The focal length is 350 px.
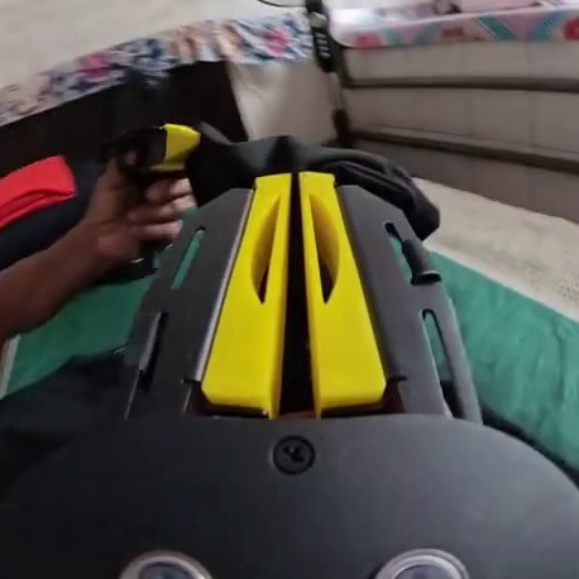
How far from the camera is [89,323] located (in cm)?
78.1

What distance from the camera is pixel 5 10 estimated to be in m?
0.84

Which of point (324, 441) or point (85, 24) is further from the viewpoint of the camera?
point (85, 24)

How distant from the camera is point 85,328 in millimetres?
767

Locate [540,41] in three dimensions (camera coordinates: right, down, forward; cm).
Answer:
(77.5, -69.4, 71.9)

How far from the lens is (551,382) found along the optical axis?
375mm

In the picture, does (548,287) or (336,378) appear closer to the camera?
(336,378)

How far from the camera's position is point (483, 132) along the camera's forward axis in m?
1.12

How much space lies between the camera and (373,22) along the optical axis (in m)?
1.57

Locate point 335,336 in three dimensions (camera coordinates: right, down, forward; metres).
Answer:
(0.009, 0.010, 0.074)

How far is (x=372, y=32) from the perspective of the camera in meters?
1.22

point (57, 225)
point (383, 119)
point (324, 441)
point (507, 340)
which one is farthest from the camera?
point (383, 119)

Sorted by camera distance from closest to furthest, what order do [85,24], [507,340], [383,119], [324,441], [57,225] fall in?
[324,441] → [507,340] → [57,225] → [85,24] → [383,119]

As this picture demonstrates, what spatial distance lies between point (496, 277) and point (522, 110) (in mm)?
801

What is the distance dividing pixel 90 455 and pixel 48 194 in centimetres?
92.4

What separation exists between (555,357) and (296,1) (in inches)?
49.59

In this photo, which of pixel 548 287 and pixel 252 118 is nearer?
pixel 548 287

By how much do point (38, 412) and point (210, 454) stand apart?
68.2 centimetres

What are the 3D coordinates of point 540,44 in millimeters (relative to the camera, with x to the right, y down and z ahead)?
(779, -686, 729)

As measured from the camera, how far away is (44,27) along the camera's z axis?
954 mm

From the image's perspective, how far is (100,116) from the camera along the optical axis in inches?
44.31

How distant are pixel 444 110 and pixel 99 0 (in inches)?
59.84

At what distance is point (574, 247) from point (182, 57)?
55.47 inches
